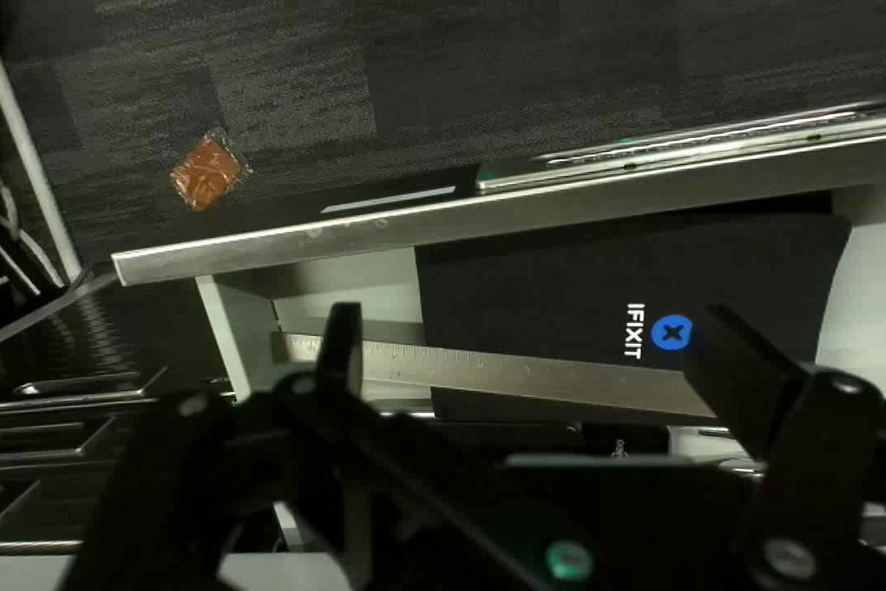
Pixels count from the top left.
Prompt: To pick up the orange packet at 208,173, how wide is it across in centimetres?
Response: 10.5

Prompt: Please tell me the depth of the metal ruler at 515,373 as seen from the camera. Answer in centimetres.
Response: 33.5

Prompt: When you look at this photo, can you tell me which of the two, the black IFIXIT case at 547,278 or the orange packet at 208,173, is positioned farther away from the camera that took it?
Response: orange packet

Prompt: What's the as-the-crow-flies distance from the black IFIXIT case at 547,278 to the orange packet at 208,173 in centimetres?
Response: 97.4

